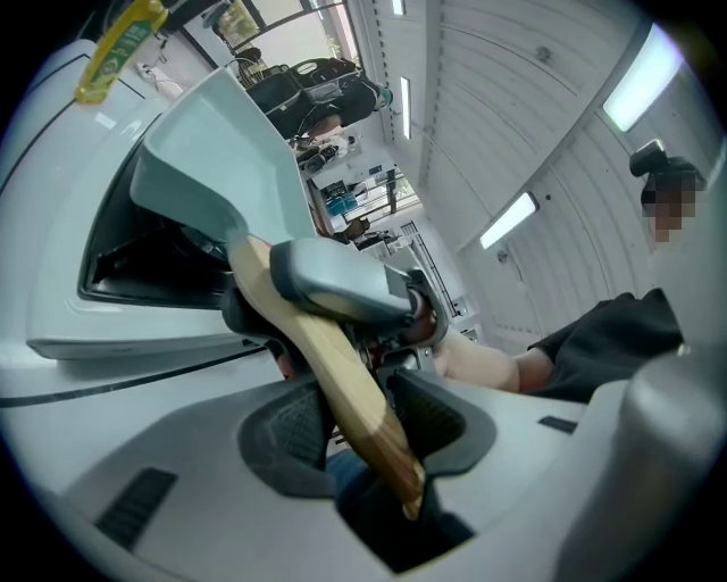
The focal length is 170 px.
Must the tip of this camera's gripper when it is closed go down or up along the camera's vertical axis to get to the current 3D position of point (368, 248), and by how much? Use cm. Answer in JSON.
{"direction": "up", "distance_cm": 74.2}

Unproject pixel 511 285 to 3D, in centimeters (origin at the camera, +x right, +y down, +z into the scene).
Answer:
(237.1, -6.9, 225.5)

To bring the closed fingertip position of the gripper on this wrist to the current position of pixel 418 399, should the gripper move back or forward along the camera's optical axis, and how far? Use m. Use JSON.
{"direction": "back", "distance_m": 0.037}

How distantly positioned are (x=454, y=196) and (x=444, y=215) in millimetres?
721

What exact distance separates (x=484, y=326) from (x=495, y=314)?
1.173 ft

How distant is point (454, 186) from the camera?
258.6 cm

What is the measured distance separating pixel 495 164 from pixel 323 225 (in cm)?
325.9

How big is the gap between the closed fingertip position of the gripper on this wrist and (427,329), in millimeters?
57

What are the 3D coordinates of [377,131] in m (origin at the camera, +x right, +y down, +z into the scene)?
(0.310, -3.676, 3.106)

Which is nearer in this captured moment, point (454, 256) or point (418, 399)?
point (418, 399)

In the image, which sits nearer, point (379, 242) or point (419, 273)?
point (419, 273)

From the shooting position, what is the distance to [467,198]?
2.417 m

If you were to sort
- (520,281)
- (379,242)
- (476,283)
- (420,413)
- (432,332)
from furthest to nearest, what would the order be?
(476,283) > (379,242) > (520,281) > (432,332) > (420,413)

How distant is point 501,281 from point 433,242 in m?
1.983

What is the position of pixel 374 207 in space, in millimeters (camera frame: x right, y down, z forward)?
(255, -2107, 4097)

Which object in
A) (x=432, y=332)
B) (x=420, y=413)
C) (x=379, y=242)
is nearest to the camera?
(x=420, y=413)

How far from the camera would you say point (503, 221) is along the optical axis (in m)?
1.528

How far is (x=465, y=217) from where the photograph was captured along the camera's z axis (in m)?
2.765

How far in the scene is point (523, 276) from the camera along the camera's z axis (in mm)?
1962

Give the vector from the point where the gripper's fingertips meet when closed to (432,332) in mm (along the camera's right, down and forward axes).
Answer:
(50, -17, 28)

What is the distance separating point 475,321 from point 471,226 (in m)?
1.923

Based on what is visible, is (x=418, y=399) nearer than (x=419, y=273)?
Yes

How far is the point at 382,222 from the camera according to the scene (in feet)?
13.717

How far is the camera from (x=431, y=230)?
3984mm

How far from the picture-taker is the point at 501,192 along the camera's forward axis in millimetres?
1686

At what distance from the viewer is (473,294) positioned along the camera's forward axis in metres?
3.323

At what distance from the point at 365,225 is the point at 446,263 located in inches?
93.26
